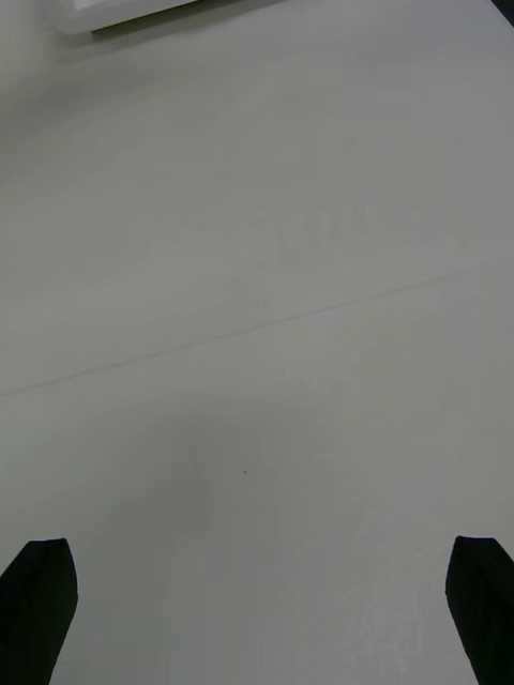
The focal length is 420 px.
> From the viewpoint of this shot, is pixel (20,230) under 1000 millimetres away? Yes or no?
yes
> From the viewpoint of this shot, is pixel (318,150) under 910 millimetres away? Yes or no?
yes
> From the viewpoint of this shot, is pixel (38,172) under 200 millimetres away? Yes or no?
no
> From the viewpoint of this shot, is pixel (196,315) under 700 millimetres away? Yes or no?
yes
